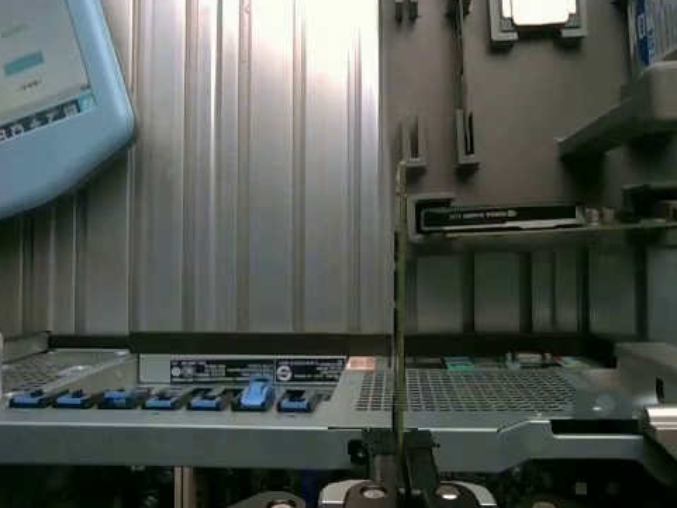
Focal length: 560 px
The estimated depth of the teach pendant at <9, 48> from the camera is 38 cm.
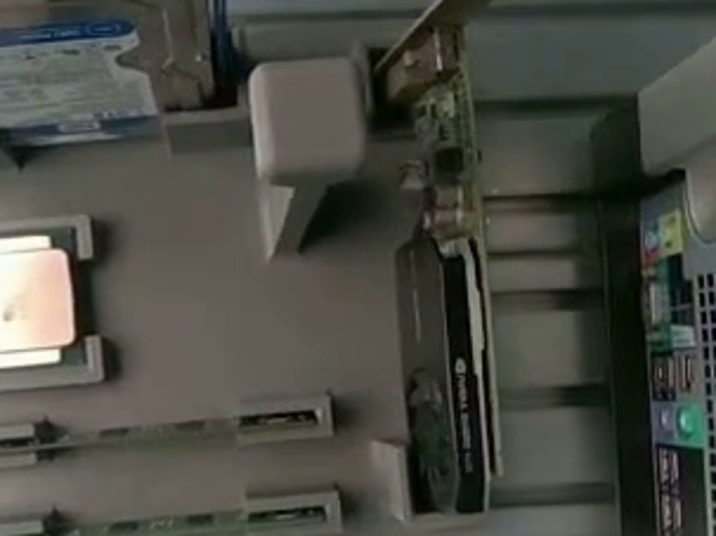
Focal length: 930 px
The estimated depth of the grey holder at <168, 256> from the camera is 37 cm.
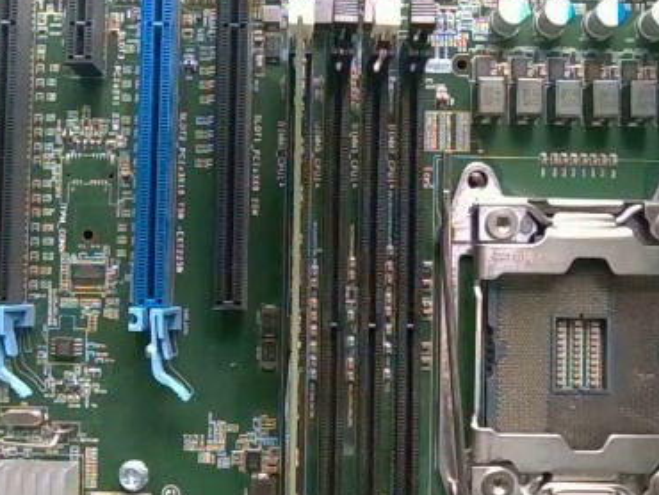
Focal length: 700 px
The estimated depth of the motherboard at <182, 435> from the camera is 19 cm.
